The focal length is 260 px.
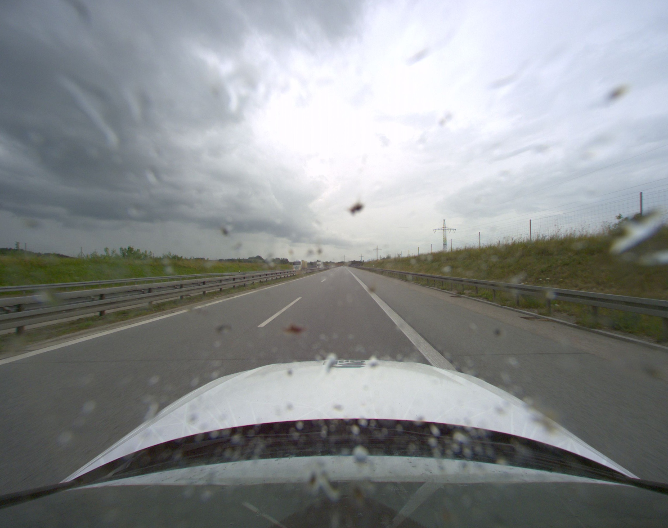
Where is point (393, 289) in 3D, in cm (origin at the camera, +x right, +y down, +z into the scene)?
(357, 151, 1534)

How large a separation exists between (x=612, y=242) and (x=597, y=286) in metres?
2.55

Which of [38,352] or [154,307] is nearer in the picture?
[38,352]

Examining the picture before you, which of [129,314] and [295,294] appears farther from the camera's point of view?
[295,294]

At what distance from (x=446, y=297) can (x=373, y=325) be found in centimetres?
633

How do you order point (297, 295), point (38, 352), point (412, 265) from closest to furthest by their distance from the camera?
point (38, 352), point (297, 295), point (412, 265)

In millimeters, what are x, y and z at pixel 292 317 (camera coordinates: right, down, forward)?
(-1259, 1601, 7837)

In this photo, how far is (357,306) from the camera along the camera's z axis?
950 centimetres

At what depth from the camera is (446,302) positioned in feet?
32.2

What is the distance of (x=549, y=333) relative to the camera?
5.37 meters

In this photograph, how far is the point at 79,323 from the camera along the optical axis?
7.52 meters

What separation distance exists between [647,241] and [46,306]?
686 inches

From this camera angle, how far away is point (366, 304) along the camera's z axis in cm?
1004

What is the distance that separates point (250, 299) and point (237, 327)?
20.2 ft

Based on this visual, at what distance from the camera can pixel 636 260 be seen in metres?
7.53

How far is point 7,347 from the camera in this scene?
17.5 feet

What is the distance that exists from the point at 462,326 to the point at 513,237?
14.8 meters

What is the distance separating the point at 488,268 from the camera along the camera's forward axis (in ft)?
47.2

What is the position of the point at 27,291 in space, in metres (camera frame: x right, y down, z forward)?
(-20.86, 1.83, 18.03)

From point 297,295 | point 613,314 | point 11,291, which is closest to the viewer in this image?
point 613,314

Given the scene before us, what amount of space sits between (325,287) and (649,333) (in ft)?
48.9

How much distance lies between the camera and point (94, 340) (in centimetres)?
579

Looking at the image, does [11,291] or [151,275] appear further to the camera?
[151,275]
